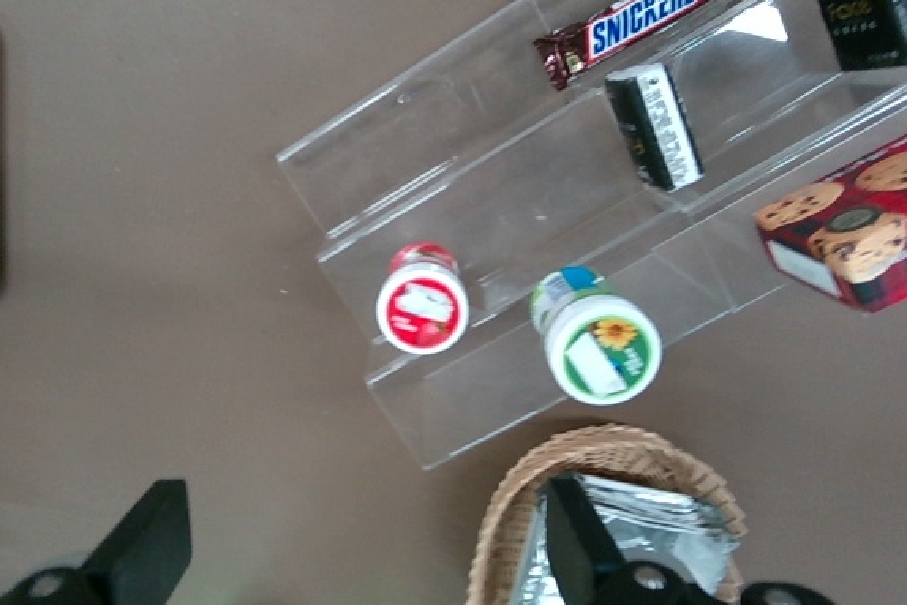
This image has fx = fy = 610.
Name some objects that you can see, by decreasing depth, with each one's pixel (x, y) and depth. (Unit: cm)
white green lidded container: [422, 307]; 36.3 cm
chocolate candy bar: [650, 114]; 35.9 cm
white green lidded container: [601, 349]; 30.2 cm
red cookie box: [843, 234]; 29.3 cm

